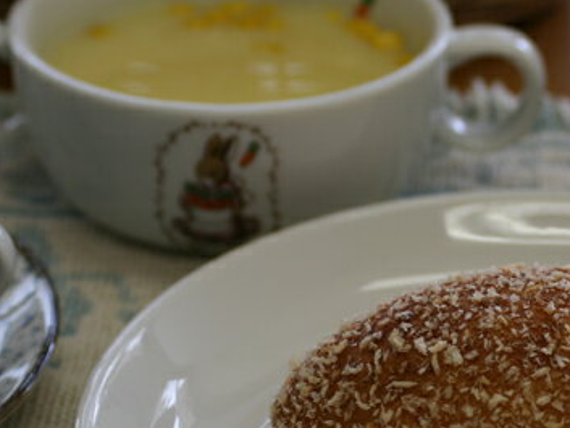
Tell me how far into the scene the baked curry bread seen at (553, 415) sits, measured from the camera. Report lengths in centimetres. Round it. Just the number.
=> 42
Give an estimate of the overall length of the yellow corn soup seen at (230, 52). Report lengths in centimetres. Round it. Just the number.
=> 11
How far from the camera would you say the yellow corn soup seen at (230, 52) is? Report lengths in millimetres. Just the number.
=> 563
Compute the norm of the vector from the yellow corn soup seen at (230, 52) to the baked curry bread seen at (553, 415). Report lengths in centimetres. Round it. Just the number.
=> 20
